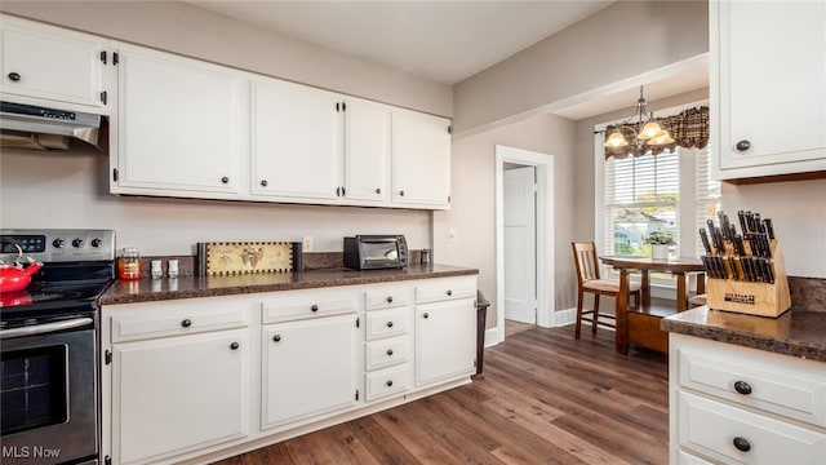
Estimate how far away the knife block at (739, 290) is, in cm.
136.5
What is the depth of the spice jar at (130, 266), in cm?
210.2
